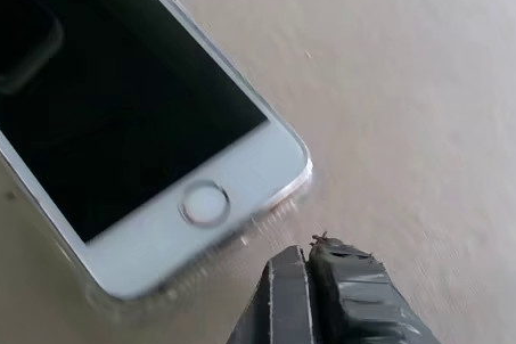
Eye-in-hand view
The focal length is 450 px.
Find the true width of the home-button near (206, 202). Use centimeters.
~1.0 cm

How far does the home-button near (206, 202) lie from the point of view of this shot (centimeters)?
~10.6 cm

